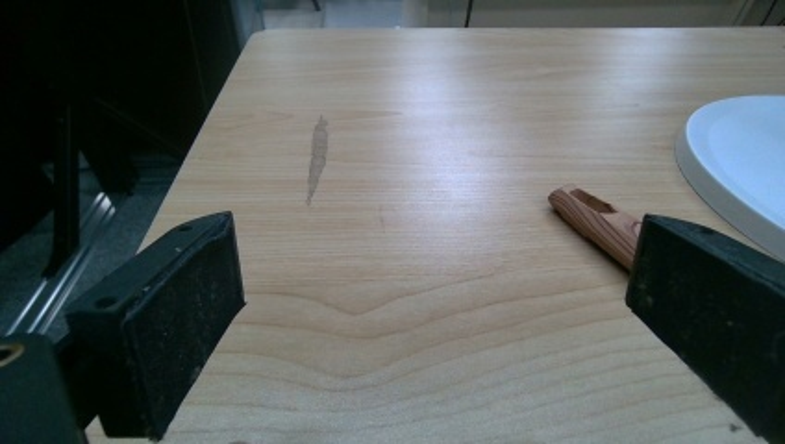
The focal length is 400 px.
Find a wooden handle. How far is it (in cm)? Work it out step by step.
Location: (598, 221)
Edge pixels: (587, 236), (610, 205)
Size in the image = √((610 - 587)² + (236 - 205)²) = 39 px
Real size ≈ 1.7 cm
Distance = focal length × real size / size in the image = 400 × 1.7 / 39 = 17.4 cm
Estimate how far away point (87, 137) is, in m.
1.103
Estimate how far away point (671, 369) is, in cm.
13.5
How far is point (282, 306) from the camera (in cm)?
15.3
